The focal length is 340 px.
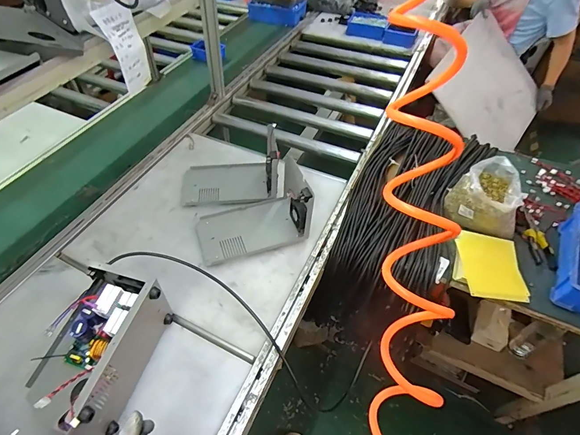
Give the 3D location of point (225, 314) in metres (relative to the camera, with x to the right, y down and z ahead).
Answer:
(-0.151, 0.222, 0.772)

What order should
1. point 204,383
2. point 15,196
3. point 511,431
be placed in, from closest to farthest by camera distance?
1. point 204,383
2. point 15,196
3. point 511,431

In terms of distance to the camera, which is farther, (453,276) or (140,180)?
(140,180)

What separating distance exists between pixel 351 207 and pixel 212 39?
0.772 m

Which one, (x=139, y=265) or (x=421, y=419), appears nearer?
(x=139, y=265)

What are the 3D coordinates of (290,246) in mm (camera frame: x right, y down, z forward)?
(-2, 76, 903)

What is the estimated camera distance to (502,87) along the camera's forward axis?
70.69 inches

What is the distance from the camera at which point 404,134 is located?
1182mm

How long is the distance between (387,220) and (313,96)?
0.794 metres

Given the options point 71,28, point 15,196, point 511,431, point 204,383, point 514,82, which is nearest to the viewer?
point 204,383

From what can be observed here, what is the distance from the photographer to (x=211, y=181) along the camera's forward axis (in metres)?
1.021

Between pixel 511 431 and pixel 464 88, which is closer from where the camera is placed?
pixel 511 431

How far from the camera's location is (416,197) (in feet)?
3.394

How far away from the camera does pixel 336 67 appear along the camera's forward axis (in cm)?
176.7

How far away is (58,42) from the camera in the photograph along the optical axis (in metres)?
0.724

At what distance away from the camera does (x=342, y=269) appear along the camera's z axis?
3.049 ft

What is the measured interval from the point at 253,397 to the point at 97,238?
0.569 m

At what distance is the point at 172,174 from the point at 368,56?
3.997 feet

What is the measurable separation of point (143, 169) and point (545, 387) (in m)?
1.427

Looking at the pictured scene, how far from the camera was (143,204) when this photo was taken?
0.953 m

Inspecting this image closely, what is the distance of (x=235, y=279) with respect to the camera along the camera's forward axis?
0.829 m

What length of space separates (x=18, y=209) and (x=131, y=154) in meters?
0.357

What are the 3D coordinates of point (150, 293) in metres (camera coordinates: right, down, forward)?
(-0.267, 0.146, 0.630)
